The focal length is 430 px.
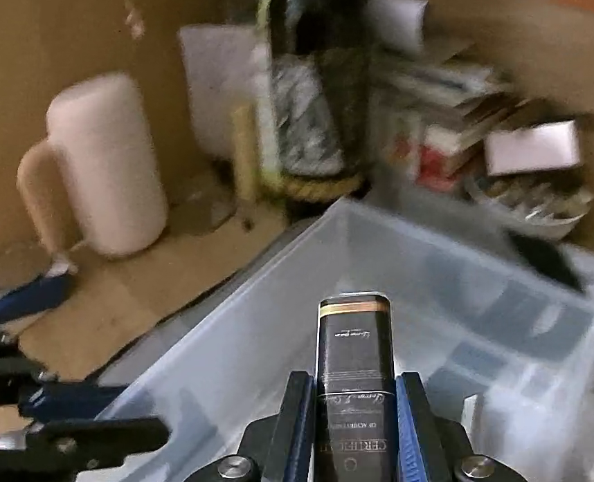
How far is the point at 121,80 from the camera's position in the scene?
30.9 cm

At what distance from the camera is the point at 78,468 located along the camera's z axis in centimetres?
11.9

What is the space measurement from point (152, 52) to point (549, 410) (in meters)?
0.434

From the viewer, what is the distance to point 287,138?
0.302 meters

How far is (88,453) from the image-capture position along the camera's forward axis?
0.126m

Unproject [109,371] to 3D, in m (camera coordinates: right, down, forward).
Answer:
(-0.131, 0.085, 0.264)

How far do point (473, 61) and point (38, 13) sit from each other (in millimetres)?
387

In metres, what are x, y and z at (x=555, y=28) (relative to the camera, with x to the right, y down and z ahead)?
(0.213, -0.191, 0.287)

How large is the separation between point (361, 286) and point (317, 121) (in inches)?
4.55

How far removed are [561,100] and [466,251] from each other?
223mm

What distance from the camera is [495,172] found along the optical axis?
12.43 inches

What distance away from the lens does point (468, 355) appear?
0.239 metres

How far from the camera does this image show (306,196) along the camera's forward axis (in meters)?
0.325

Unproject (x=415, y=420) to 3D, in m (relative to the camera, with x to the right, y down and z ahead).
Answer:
(0.027, 0.042, 0.091)

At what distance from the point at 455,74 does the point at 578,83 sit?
0.120 meters

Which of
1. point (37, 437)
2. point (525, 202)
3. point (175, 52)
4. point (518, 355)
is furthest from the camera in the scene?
point (175, 52)

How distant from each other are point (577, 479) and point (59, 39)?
19.30 inches

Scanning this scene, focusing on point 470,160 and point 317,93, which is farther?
point 470,160

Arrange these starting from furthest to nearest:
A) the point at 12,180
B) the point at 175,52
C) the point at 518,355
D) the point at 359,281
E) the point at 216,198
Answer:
1. the point at 216,198
2. the point at 175,52
3. the point at 12,180
4. the point at 359,281
5. the point at 518,355

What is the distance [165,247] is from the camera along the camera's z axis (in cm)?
38.2

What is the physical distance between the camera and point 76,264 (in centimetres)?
37.3

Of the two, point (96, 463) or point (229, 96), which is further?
point (229, 96)
